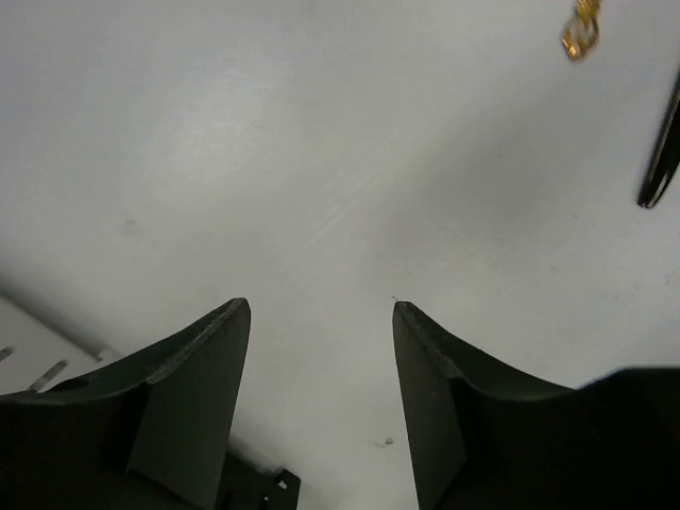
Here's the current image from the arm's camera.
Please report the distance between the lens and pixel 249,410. 35.5 centimeters
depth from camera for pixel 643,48 24.4 centimeters
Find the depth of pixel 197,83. 26.4 centimeters
